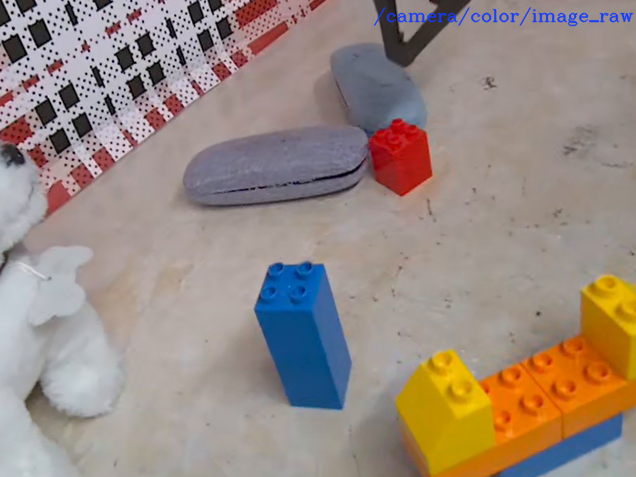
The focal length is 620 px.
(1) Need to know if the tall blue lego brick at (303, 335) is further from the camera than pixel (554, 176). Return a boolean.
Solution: False
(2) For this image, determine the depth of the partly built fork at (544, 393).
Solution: 29.6 centimeters.
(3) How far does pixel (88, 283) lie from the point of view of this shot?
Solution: 49.5 centimeters.
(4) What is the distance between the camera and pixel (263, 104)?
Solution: 65.4 centimeters.
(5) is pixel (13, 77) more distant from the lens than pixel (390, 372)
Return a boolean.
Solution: True
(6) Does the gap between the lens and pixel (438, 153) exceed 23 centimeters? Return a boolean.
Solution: True
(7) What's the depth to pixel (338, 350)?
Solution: 35.5 centimeters.
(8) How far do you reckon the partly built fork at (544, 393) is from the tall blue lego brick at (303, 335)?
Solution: 11.4 centimeters.
